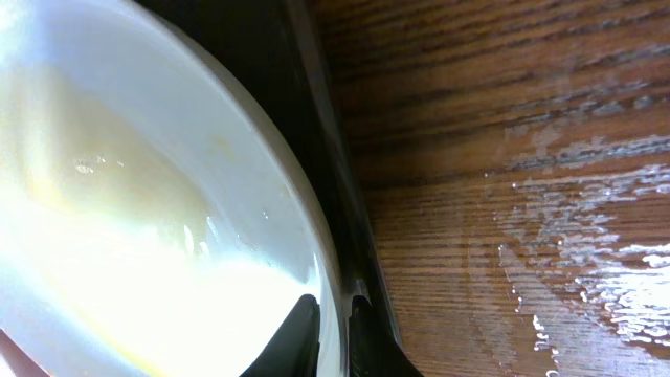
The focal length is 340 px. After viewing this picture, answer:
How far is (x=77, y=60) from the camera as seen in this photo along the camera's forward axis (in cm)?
10.3

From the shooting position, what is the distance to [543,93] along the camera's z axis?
0.238 ft

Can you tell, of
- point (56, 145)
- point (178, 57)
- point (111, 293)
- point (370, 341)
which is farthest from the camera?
point (111, 293)

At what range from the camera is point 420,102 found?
0.269 ft

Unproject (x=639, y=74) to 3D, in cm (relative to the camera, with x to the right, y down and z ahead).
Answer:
(6.0, -2.2, 6.6)

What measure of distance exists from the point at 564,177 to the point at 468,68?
1.31 inches

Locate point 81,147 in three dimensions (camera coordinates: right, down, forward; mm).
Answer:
(-87, -14, 117)

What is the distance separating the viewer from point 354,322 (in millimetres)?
76

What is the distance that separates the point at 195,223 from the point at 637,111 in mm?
119

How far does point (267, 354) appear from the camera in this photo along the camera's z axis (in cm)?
6.1

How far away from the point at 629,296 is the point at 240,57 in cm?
11.5

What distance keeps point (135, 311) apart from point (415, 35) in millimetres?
149

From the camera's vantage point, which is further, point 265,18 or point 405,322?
point 405,322

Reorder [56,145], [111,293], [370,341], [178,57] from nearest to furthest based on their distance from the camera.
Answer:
[370,341]
[178,57]
[56,145]
[111,293]

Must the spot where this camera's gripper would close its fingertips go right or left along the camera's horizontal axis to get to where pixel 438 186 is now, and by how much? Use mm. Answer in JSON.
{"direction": "right", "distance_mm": 28}

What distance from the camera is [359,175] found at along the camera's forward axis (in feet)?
0.310

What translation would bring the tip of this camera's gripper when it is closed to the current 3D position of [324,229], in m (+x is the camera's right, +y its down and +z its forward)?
(-0.002, -0.023, 0.003)

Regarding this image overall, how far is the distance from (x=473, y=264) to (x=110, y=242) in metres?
0.131

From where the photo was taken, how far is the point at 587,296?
0.085 meters

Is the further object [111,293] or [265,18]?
[111,293]

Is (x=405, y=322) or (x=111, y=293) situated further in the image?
(x=111, y=293)

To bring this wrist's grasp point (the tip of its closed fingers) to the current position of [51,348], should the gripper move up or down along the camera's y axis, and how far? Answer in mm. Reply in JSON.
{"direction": "down", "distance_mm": 40}

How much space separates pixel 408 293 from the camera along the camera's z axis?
0.342 feet

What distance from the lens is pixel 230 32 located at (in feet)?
0.294

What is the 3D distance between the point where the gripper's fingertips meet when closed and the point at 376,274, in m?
0.018

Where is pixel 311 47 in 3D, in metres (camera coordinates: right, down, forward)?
(-0.005, -0.035, 0.085)

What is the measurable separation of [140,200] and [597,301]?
0.457 feet
